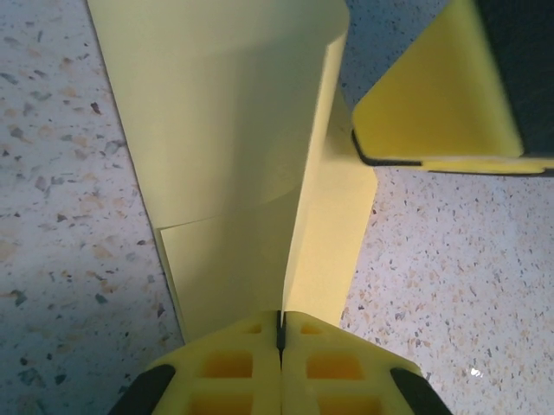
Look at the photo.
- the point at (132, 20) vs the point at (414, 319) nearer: point at (132, 20)
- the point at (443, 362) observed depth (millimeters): 145
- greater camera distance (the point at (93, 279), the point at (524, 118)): point at (93, 279)
